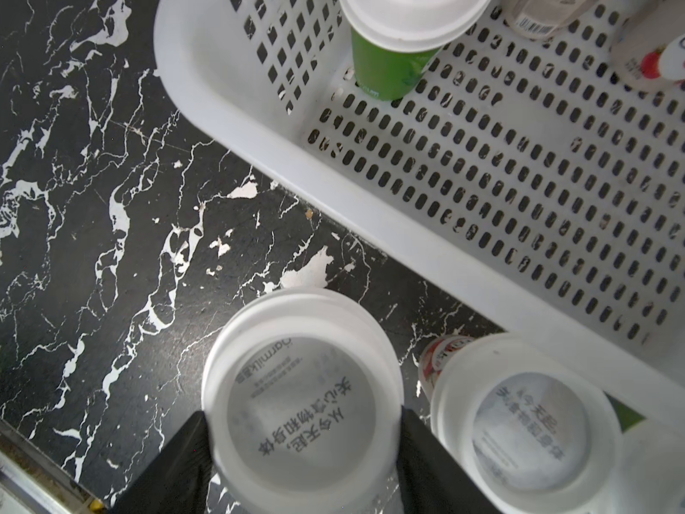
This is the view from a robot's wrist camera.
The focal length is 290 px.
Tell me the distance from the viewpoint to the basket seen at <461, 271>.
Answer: 10.2 cm
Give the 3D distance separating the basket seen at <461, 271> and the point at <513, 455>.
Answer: 9.2 cm
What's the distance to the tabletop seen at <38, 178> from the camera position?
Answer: 19.5 cm
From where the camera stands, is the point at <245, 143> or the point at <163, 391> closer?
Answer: the point at <245, 143>
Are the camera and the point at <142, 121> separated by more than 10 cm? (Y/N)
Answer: Y
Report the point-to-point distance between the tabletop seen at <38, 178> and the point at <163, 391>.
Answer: 18.4 cm
